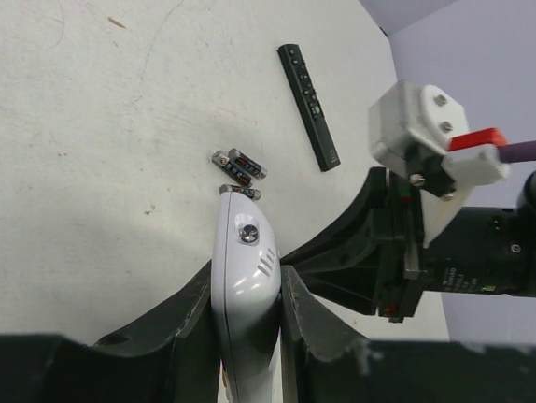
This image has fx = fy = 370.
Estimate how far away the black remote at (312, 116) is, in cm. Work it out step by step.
Actual size ≈ 14.9 cm
Opposite edges: (286, 44), (331, 168)
Size in pixels = √((331 − 286)² + (168 − 44)²) = 132 px
Distance = focal length × actual size ÷ size in pixels = 370 × 14.9 ÷ 132 = 41.8 cm
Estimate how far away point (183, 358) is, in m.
0.073
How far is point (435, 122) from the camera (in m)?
0.160
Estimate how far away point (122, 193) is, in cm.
22.5
